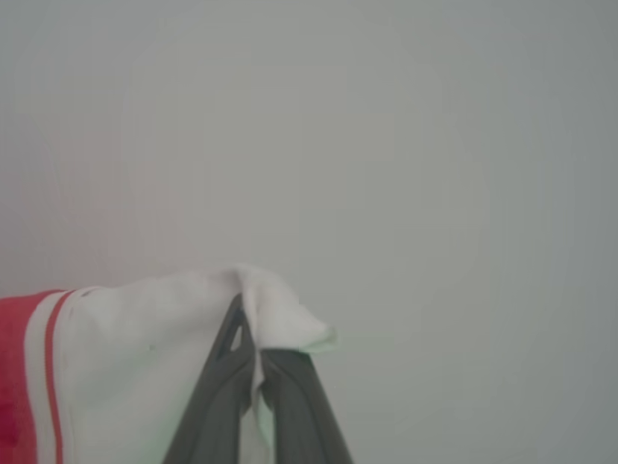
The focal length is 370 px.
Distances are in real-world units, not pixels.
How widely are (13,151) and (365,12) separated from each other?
0.288 metres

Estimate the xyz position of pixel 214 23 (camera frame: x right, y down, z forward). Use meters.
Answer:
(-0.069, -0.153, 0.265)

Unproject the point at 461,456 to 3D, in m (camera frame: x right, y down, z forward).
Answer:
(0.124, 0.185, 0.321)

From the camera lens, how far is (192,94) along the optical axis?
0.264m

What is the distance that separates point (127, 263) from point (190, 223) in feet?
0.210

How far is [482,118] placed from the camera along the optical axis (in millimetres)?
278

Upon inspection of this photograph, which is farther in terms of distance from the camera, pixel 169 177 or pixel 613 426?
pixel 613 426

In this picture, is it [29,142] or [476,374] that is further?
[476,374]

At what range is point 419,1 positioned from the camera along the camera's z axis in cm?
26.7

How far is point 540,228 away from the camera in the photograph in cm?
28.9

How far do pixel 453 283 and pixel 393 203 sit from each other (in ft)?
0.247

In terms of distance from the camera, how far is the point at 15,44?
24.8cm

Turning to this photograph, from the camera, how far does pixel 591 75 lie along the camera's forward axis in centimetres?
27.3

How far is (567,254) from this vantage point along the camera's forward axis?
0.292 metres

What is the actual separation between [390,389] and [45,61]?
0.371 metres

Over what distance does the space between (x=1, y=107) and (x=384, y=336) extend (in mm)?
351

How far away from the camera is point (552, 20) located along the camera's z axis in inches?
10.57

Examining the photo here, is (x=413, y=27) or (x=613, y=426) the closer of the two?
(x=413, y=27)

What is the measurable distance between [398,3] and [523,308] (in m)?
0.237

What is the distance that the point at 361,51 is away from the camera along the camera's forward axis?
0.889 feet

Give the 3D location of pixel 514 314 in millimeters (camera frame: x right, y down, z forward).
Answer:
(151, 62, 299)
